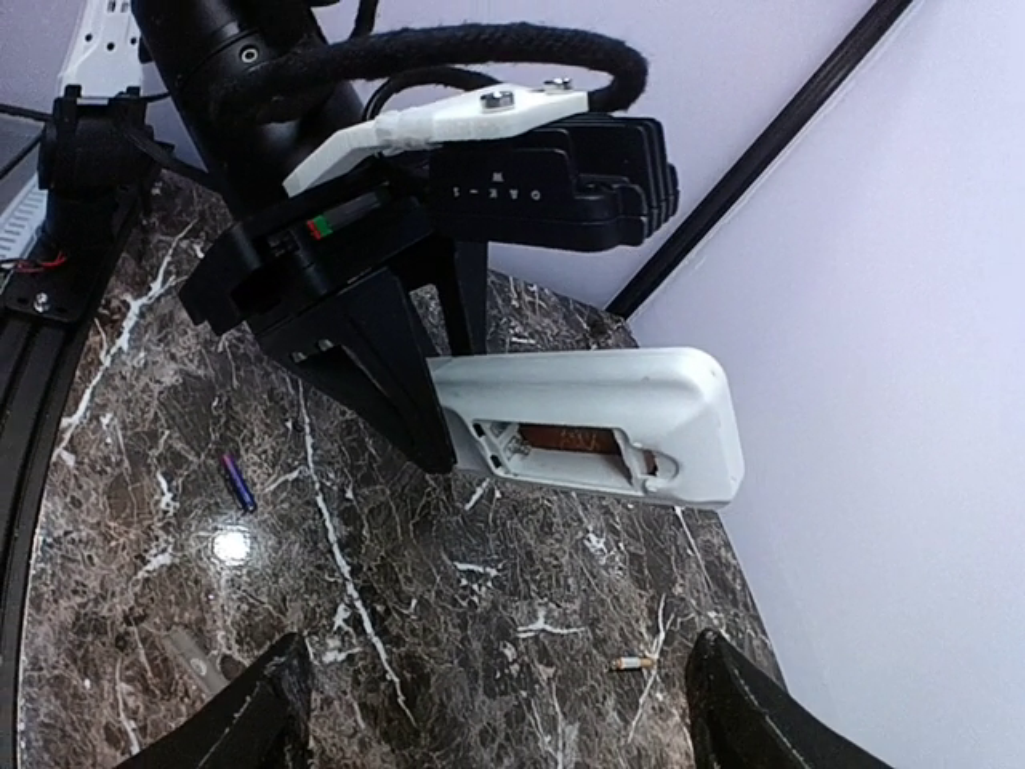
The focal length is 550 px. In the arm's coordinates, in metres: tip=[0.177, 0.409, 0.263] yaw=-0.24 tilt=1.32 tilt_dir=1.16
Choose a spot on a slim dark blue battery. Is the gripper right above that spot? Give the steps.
Slim dark blue battery: at (229, 465)
Where the gripper would land: (251, 756)
Offset right in the picture ≈ -0.060 m
Offset up in the picture ≈ 0.183 m
Picture right, in the arm's axes = (cos(yaw), sin(yaw)) = (cos(-0.24), sin(-0.24)) = (0.971, -0.238)
Picture up, in the arm's axes = (-sin(yaw), cos(yaw)) = (0.238, 0.971)
Move = offset right × picture right + offset up × picture up = -0.060 × (0.971, -0.238) + 0.183 × (0.238, 0.971) = (-0.015, 0.192) m
New position = tip + move = (0.177, 0.409) + (-0.015, 0.192) = (0.162, 0.601) m
Length of the move = √((-0.015)² + 0.192²) = 0.193 m
Lined up (within 0.02 m)? 0.193 ≥ 0.02, so no
